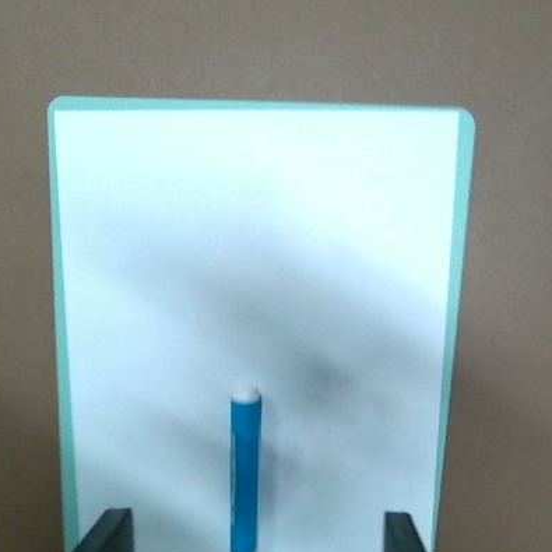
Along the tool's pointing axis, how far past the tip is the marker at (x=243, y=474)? 13.3 cm
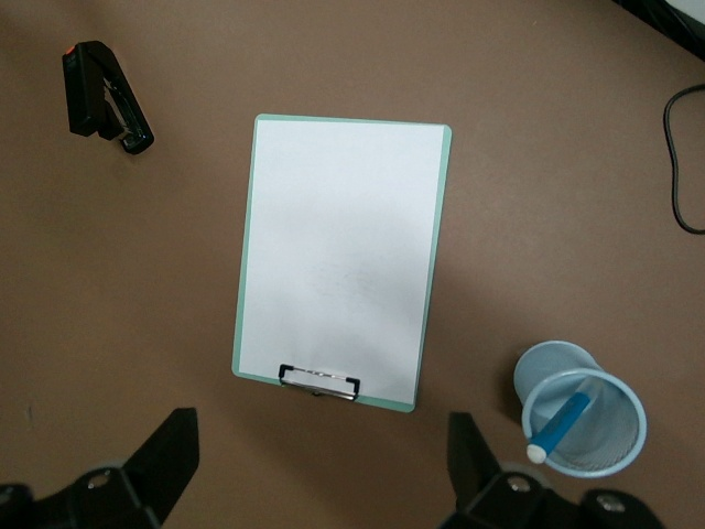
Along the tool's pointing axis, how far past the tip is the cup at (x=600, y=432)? 19.3 cm
